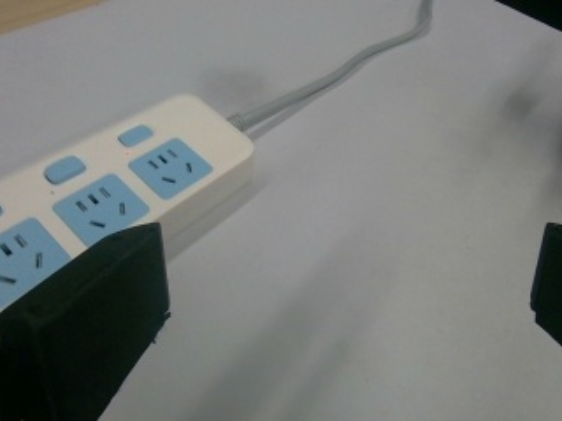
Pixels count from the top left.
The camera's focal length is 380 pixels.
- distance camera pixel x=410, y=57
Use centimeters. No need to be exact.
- 37 cm or so.
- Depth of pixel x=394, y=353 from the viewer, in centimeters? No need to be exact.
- Its depth is about 20 cm.
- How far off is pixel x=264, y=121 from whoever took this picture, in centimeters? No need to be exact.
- That's 29 cm.
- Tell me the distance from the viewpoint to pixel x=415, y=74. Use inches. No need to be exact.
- Maybe 14 in.
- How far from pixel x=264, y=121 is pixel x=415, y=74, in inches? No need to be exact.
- My estimate is 7 in.
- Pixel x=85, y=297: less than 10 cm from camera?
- Yes
